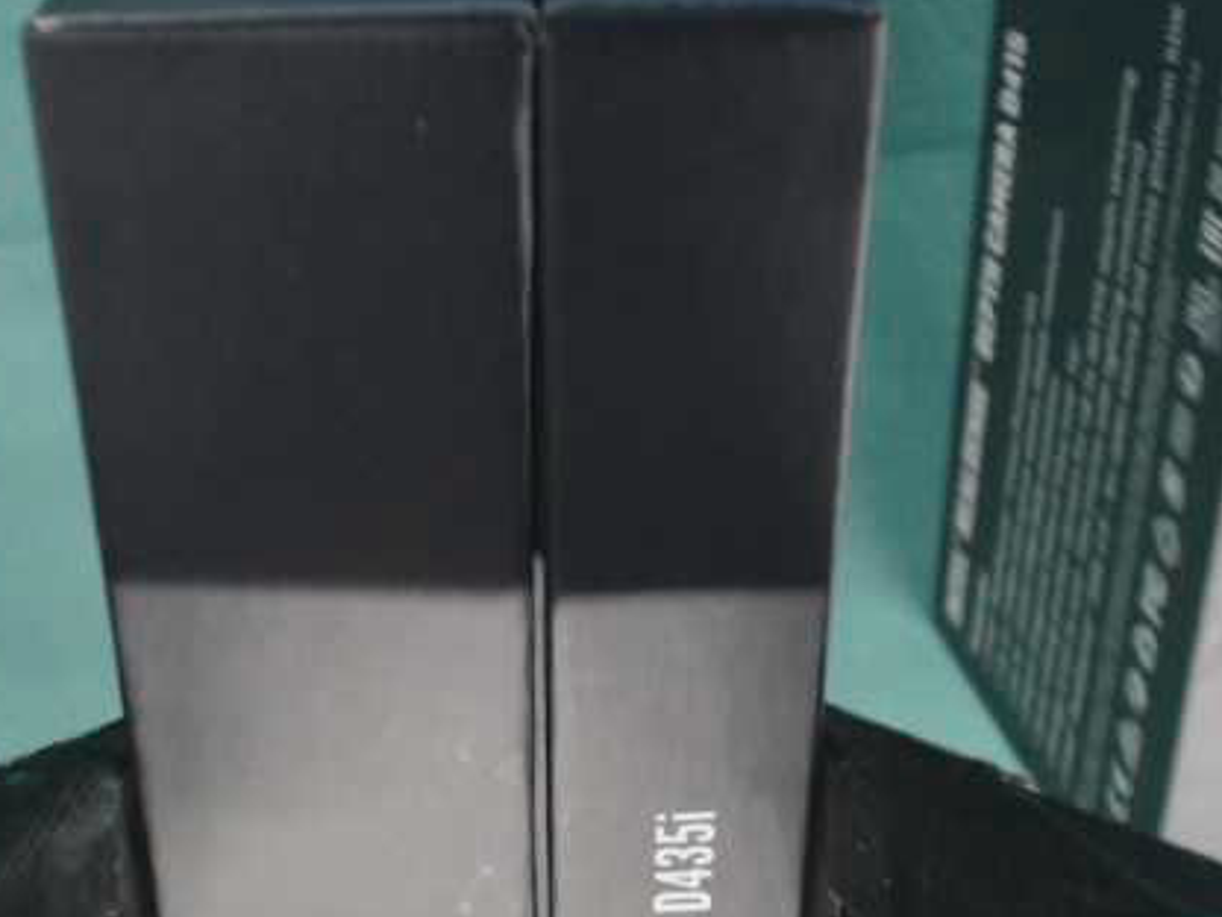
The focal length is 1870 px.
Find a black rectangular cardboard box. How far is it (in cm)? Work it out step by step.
Location: (477, 662)
Edges: (118, 652), (823, 652)
Size in pixels = 823 - 118 = 705 px
Actual size ≈ 5.3 cm
Distance from the camera = focal length × actual size / size in pixels = 1870 × 5.3 / 705 = 14.1 cm
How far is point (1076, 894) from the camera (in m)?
0.112
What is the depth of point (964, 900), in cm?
12.2
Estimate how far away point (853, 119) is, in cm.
12.0
